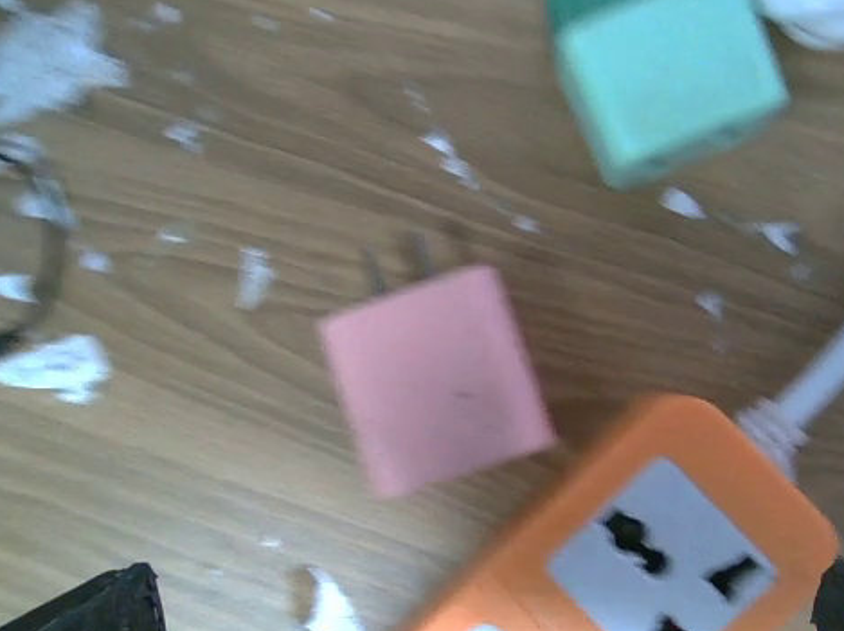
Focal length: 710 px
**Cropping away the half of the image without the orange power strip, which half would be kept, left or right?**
right

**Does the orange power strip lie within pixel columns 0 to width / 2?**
no

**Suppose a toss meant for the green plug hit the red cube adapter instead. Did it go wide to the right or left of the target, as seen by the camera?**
left

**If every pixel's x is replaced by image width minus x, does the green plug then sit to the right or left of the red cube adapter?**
left

